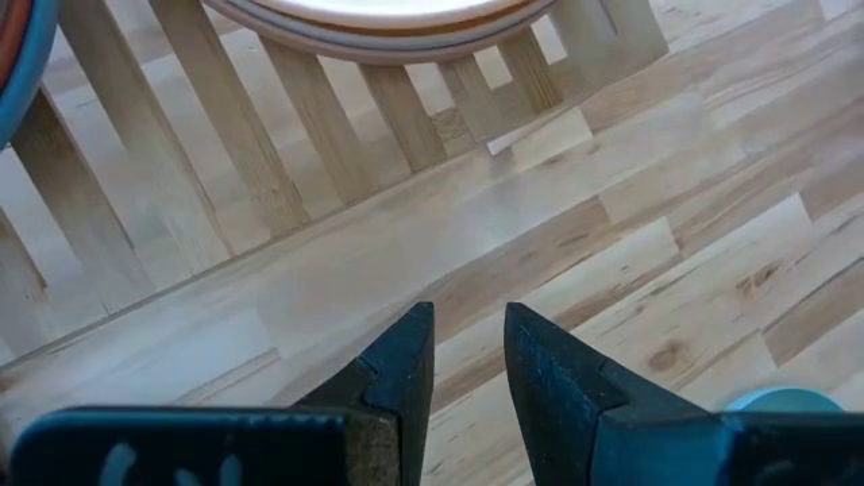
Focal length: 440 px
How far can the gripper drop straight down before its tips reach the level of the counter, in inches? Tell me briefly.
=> The drop is 8.7 inches.
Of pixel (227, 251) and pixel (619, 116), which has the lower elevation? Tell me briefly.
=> It's pixel (619, 116).
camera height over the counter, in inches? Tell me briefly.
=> The camera is at 12.8 inches.
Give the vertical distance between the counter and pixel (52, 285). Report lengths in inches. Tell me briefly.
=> It's 6.6 inches up.
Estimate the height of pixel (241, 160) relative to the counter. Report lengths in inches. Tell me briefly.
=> It's 6.7 inches up.
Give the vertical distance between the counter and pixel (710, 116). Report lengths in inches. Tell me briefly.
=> Its height is 0.0 inches.
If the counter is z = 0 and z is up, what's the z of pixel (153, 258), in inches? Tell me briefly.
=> Its height is 6.6 inches.
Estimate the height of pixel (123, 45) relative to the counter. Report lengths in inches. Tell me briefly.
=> It's 6.6 inches up.
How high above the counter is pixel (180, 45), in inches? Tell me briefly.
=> It's 6.6 inches up.
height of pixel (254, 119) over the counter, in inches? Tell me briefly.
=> Its height is 6.7 inches.
